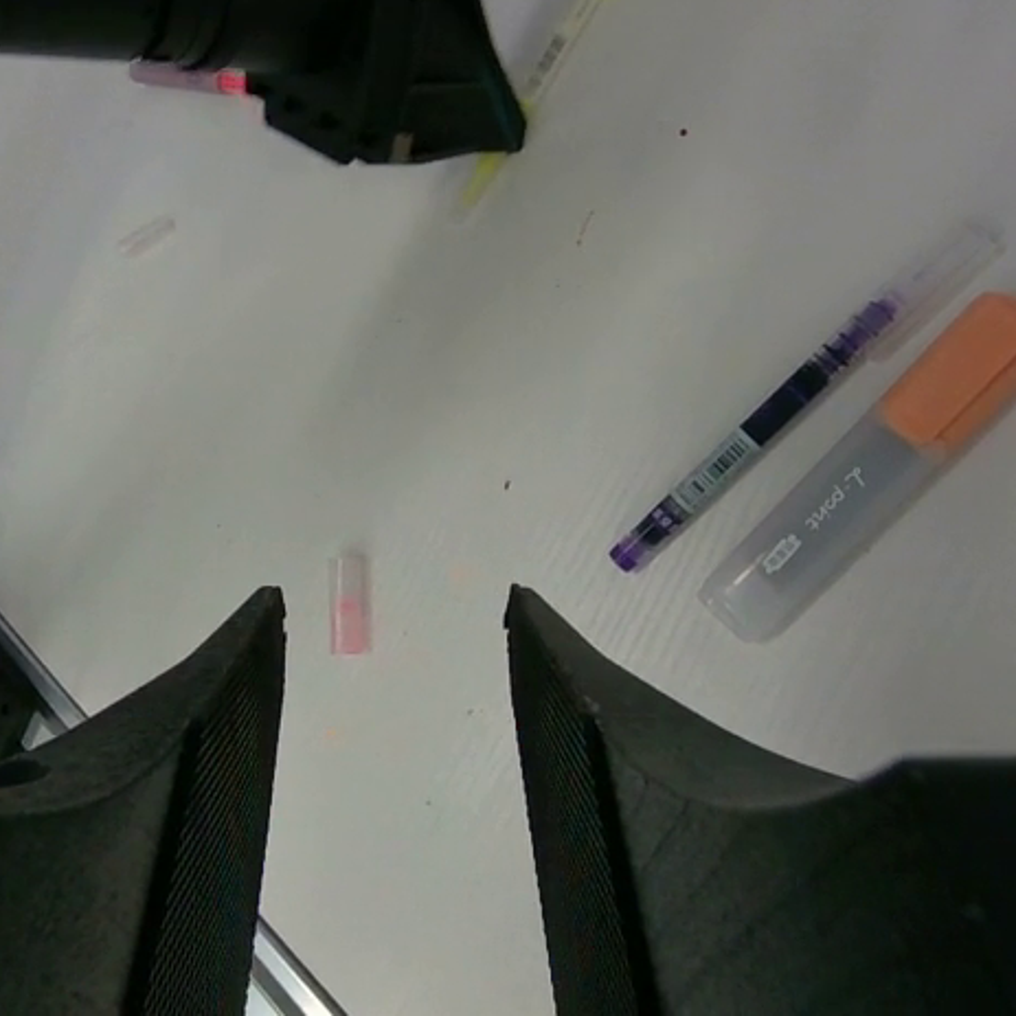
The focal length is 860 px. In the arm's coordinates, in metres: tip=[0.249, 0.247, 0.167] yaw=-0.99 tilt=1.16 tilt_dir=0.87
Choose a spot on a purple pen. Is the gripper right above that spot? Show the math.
Purple pen: pixel (929, 286)
Where the gripper would land: (664, 634)
Error right in the picture ≈ 0.086 m
Error up in the picture ≈ 0.097 m
Picture right, in the arm's axes = (cos(yaw), sin(yaw)) = (cos(-0.99), sin(-0.99)) = (0.549, -0.836)
Picture up, in the arm's axes = (-sin(yaw), cos(yaw)) = (0.836, 0.549)
Move = error right · picture right + error up · picture up = 0.086 · (0.549, -0.836) + 0.097 · (0.836, 0.549) = (0.128, -0.019) m
Target = tip + move = (0.249, 0.247) + (0.128, -0.019) = (0.377, 0.228) m
Length of the move = √(0.128² + (-0.019)²) = 0.129 m
Lined up (within 0.02 m)? 0.129 ≥ 0.02, so no
